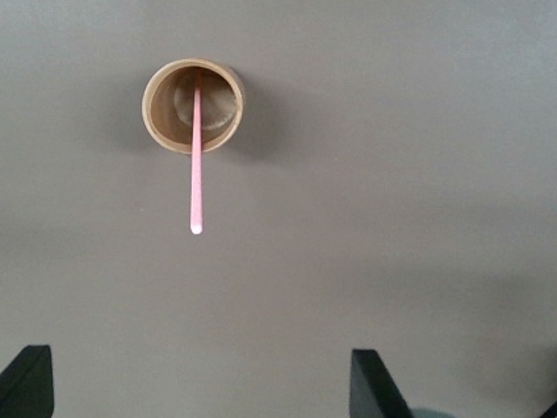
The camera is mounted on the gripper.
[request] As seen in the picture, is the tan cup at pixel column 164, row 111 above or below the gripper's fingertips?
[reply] Above.
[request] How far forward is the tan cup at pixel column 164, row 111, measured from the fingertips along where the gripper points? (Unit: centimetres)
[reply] 33.2 centimetres.
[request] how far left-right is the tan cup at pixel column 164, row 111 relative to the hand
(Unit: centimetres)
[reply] 5.7 centimetres to the left.
